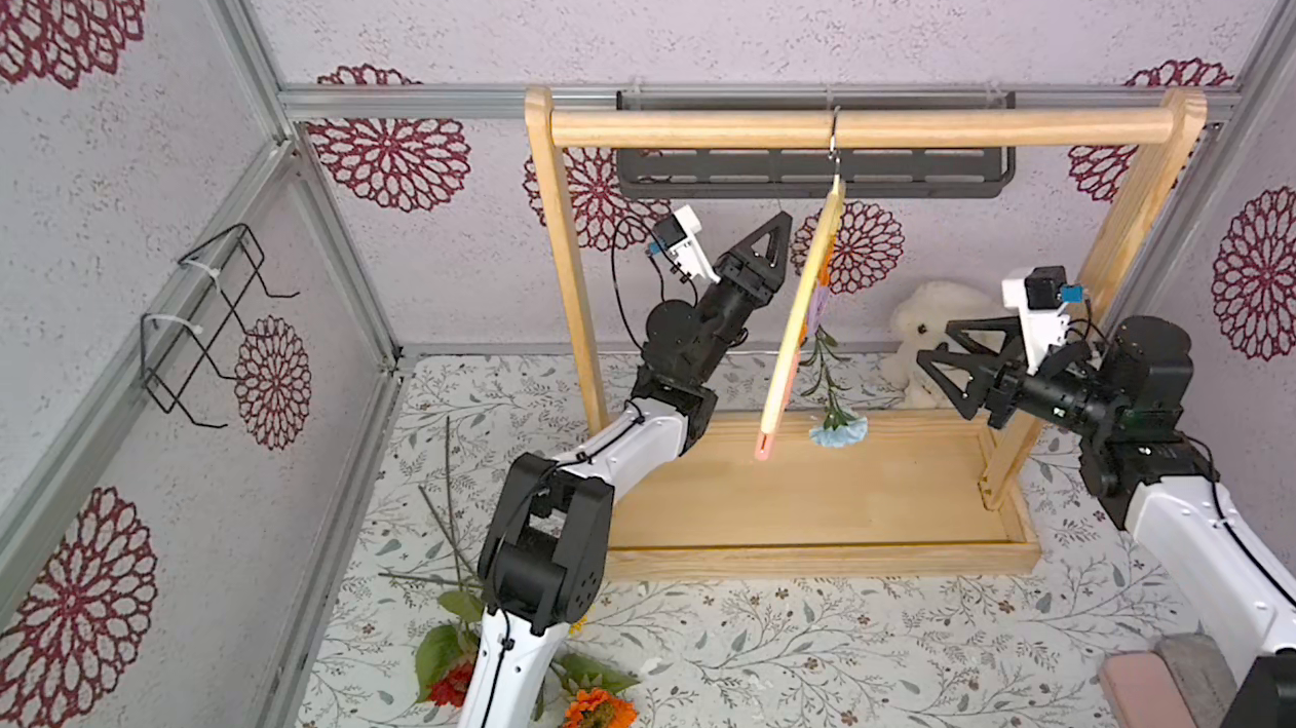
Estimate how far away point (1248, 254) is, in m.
0.974
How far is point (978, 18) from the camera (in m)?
0.891
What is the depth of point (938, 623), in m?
0.945
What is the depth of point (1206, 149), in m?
1.000
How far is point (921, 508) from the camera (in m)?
1.047
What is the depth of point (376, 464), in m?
1.123
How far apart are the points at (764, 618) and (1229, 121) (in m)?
0.852
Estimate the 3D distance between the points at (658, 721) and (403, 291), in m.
0.757
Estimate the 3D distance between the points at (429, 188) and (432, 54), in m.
0.193
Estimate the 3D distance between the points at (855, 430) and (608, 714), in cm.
44.0
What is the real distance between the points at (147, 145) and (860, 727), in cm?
95.7
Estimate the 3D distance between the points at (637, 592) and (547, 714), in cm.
17.7
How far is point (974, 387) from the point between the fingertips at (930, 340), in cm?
8.0
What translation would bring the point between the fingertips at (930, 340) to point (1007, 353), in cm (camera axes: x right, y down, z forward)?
5.2, 1.9, -6.6
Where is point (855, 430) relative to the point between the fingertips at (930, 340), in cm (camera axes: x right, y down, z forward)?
-4.3, 9.4, 17.9
